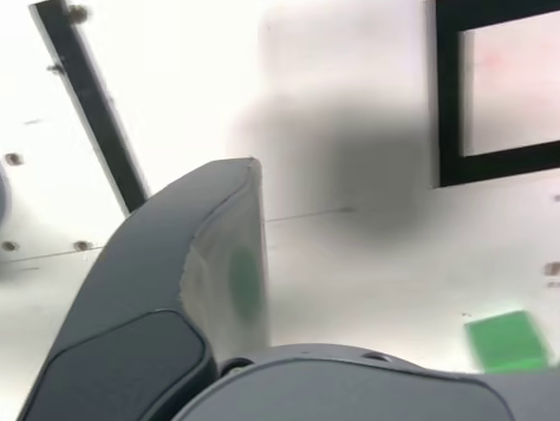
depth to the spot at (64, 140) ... 260mm.
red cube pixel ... Red cube not visible.
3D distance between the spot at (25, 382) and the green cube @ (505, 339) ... 382mm.
